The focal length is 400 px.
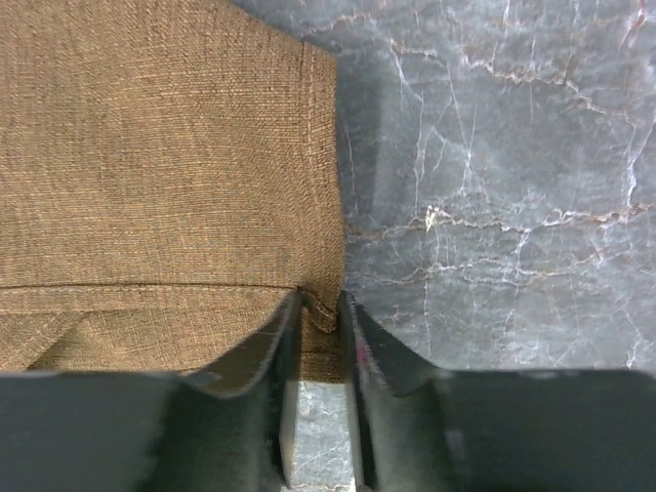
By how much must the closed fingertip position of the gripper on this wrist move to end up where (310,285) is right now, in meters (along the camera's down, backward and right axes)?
(-0.007, 0.004, -0.004)

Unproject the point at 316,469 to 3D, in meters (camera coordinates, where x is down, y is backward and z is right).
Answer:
(0.100, -0.179, -0.004)

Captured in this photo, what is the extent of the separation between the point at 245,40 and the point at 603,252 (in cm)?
13.9

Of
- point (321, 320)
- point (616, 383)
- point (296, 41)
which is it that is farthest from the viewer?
point (321, 320)

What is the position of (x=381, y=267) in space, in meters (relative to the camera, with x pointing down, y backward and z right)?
(0.008, -0.151, 0.021)

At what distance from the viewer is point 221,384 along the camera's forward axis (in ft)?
0.228

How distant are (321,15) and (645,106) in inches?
4.24

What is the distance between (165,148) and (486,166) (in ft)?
0.361

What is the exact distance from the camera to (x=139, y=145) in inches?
5.40

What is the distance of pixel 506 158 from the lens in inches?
5.32

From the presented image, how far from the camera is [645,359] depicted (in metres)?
0.147

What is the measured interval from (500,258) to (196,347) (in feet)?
0.399

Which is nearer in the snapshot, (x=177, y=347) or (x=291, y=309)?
(x=291, y=309)

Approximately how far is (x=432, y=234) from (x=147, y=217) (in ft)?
0.340

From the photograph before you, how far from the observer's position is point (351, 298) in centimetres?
13.7

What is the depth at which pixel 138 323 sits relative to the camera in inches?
6.18

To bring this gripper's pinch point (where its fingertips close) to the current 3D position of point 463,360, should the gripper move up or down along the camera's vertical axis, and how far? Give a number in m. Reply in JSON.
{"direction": "down", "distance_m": 0.024}

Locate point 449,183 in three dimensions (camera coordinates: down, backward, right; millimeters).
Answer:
(-22, -140, 43)

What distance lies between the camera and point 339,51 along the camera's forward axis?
133 mm

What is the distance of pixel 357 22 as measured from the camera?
0.130m

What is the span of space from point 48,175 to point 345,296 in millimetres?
115

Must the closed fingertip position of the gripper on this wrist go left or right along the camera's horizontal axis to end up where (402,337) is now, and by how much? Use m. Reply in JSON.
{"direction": "right", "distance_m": 0.032}

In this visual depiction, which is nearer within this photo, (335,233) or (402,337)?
(335,233)

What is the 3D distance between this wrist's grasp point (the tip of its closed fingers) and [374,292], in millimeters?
21

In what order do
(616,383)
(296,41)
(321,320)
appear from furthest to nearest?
1. (321,320)
2. (296,41)
3. (616,383)

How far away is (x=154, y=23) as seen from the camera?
0.408ft
